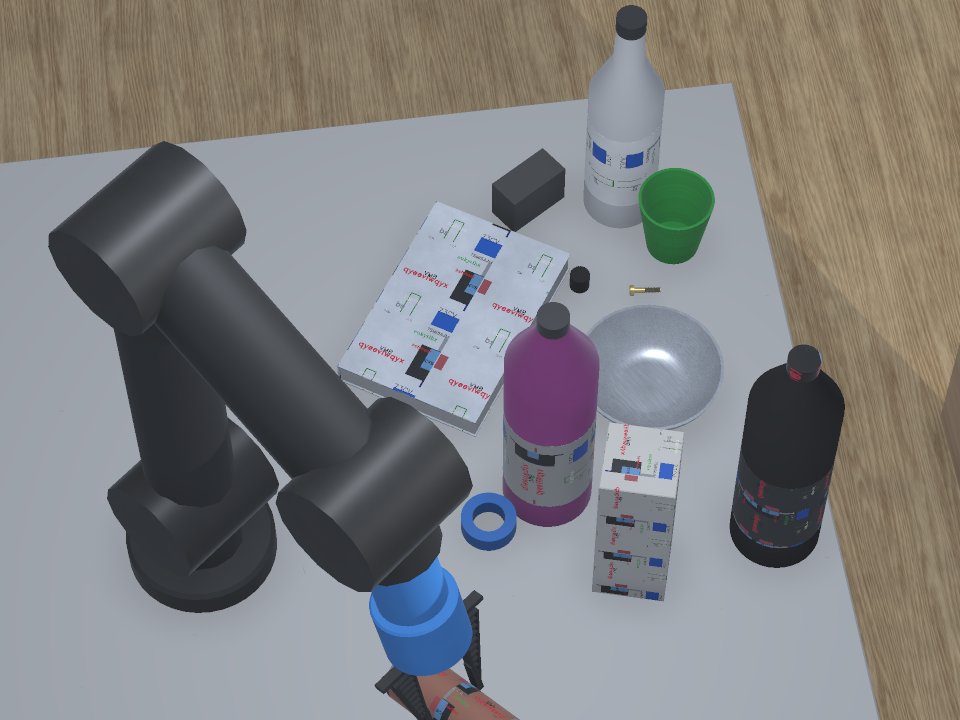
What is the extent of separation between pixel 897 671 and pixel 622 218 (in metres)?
0.91

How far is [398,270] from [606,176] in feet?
0.77

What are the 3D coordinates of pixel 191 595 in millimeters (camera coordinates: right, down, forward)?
(-274, 224, 2701)

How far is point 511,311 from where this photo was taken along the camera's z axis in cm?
288.1

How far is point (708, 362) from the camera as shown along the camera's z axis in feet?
9.35

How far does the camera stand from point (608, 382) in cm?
286.1

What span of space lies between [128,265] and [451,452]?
30.0 centimetres

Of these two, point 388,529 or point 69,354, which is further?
point 69,354

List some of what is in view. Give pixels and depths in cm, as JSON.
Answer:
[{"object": "box", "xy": [636, 510], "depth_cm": 259.3}, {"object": "bottle", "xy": [786, 460], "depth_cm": 258.0}]

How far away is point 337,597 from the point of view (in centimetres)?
273.8

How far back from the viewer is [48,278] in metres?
2.94

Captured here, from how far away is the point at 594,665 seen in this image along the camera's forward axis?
2.70 metres

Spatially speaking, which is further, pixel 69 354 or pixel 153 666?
pixel 69 354

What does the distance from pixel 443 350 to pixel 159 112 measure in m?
1.31

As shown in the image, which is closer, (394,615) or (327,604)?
(394,615)

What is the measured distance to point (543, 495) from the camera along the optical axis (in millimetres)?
2726

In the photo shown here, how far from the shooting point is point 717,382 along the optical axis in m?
2.82

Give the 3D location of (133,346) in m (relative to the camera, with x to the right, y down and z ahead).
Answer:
(-0.291, -0.011, 2.389)
